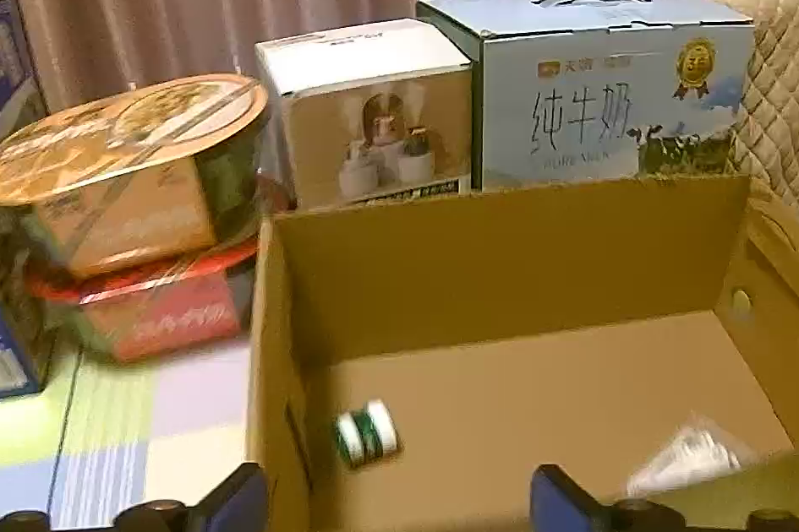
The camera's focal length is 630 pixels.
Moving the green-and-white roll over to the open cardboard box at [502, 260] requires a horizontal shift in the frame to the right.
Vertical direction of the green-and-white roll from the open cardboard box at [502, 260] in the frame: down
